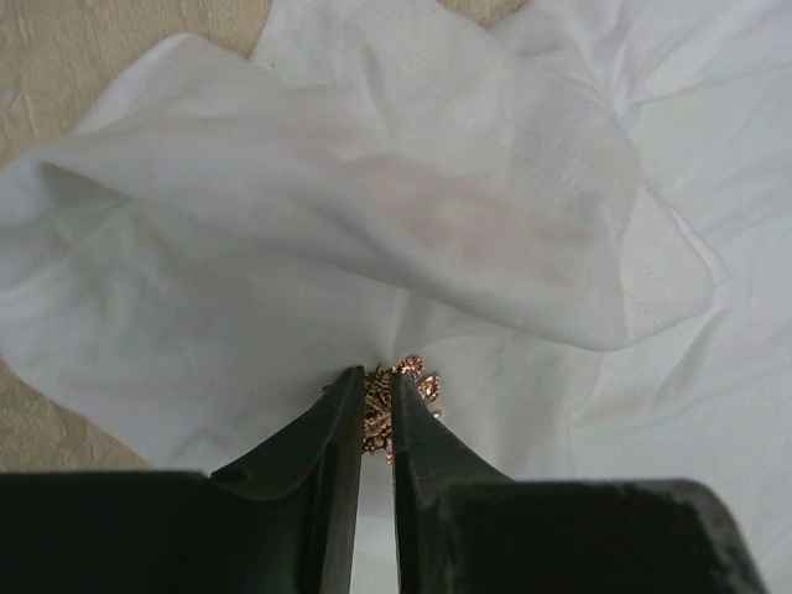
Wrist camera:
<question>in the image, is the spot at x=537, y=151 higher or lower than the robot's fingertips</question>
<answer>The spot at x=537, y=151 is higher in the image.</answer>
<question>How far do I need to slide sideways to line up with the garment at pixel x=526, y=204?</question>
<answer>Close to 3.6 cm right.</answer>
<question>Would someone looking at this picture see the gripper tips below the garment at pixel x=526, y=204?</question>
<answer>Yes.</answer>
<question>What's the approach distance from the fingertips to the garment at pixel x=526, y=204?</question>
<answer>0.9 cm.</answer>
